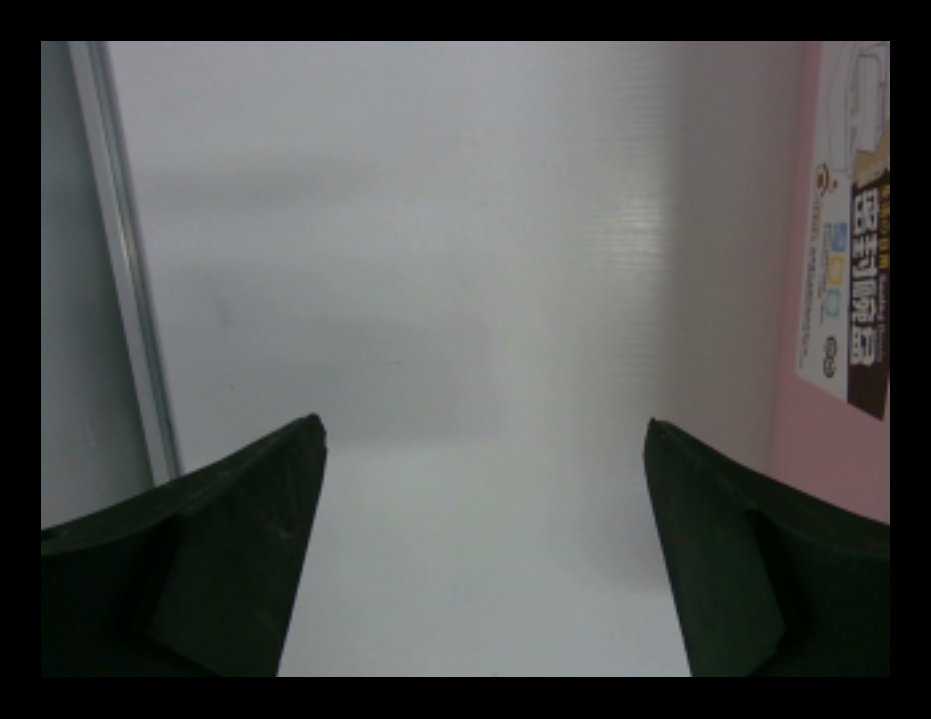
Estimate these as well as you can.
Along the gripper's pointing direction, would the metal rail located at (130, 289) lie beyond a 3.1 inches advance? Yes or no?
Yes
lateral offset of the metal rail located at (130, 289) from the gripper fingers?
The side offset from the fingertips to the metal rail located at (130, 289) works out to 7.8 inches to the left.
